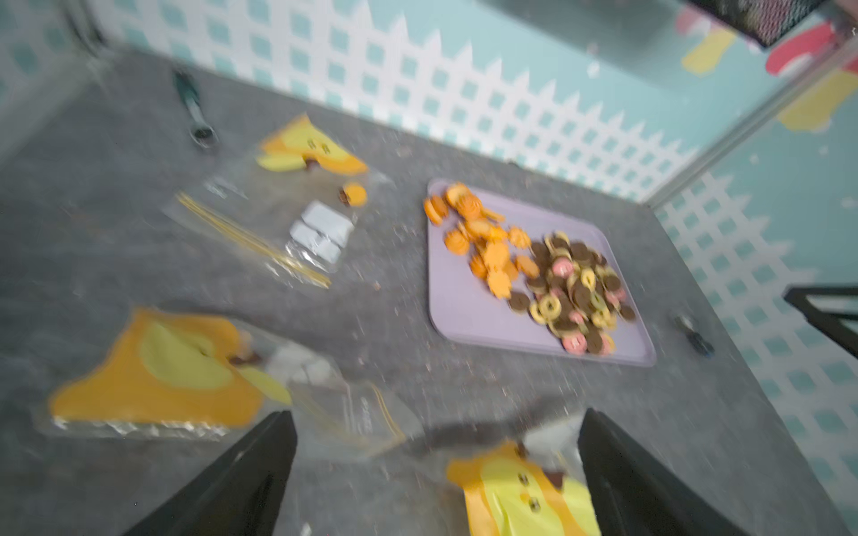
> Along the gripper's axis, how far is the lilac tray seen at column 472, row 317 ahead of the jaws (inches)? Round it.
roughly 10 inches
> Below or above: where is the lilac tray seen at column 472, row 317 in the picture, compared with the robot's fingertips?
above
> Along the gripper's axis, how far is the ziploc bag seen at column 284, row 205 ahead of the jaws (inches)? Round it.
roughly 12 inches
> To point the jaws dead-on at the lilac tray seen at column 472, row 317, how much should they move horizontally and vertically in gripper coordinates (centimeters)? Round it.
right by 5 centimeters, down by 16 centimeters
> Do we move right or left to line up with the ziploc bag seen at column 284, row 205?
left
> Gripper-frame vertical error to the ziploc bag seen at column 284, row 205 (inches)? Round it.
down by 1 inch
